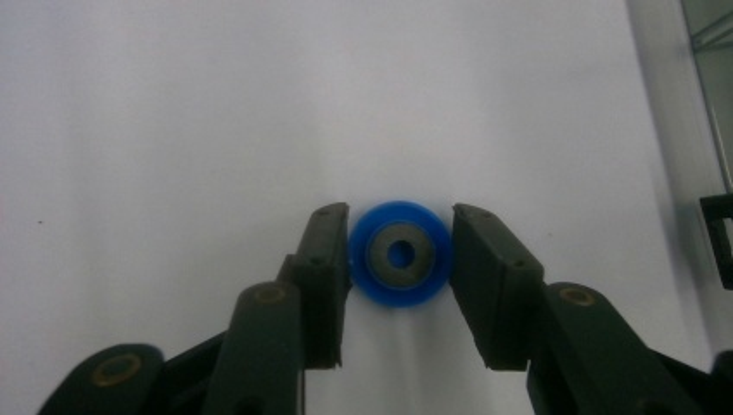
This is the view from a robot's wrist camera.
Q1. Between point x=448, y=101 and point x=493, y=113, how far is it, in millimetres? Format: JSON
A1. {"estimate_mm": 14}

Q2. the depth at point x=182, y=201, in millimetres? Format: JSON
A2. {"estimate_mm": 112}

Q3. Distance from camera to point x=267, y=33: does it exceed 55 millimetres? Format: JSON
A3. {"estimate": true}

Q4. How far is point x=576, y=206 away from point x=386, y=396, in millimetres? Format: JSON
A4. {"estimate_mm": 79}

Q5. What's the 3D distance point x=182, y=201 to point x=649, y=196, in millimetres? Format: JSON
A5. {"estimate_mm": 140}

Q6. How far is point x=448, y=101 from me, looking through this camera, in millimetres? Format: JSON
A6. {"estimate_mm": 114}

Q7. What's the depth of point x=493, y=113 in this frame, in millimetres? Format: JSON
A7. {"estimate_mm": 113}

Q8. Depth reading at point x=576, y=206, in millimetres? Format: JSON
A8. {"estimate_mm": 112}

